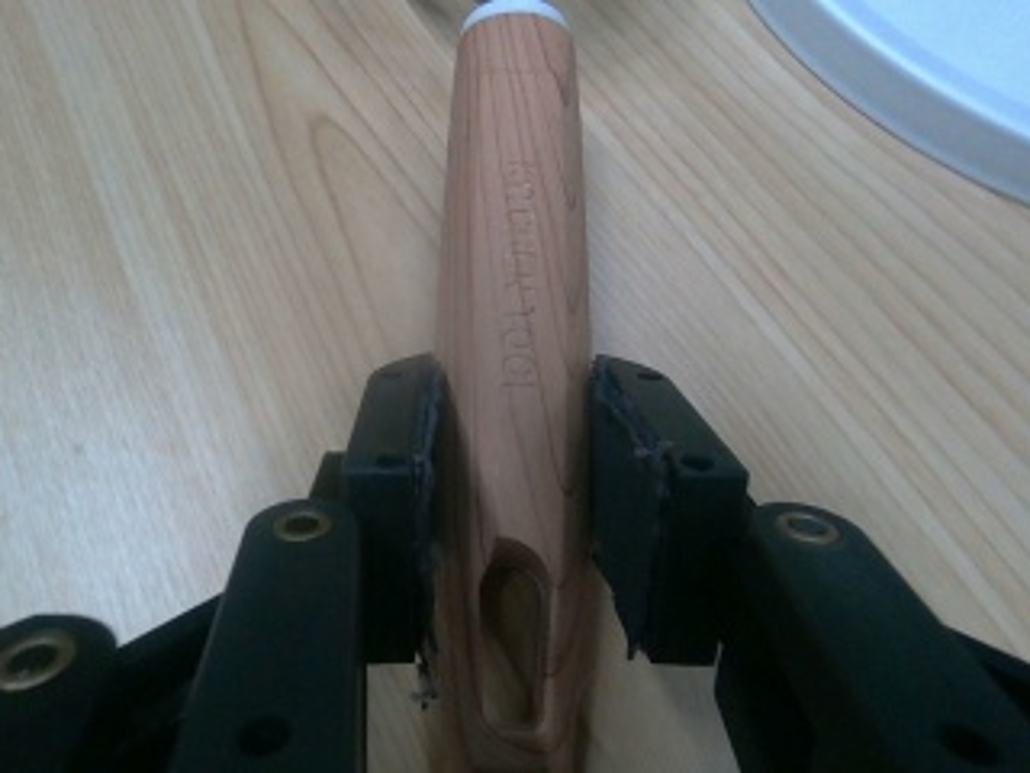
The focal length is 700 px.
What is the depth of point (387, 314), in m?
0.124
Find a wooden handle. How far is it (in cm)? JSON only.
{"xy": [513, 591], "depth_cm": 8.5}
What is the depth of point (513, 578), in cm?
8.6
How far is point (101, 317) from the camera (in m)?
0.123
